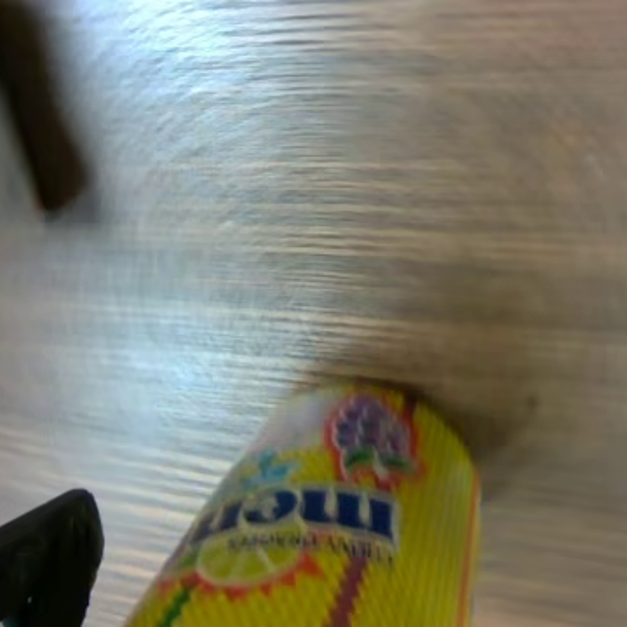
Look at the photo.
Prompt: sideways move needed to align with the can at (x=331, y=542) in m? Reply in plain English.
Response: It's 0.006 m to the left.

Prompt: Work out how far the can at (x=331, y=542) is from the camera's viewpoint. Use m. Reply in plain English.
Response: Around 0.086 m.

